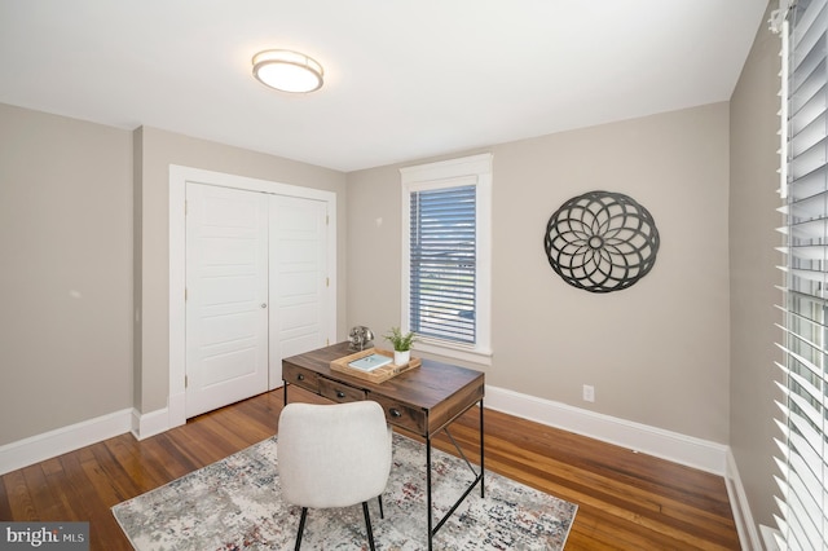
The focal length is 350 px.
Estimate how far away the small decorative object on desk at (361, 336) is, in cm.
256.6
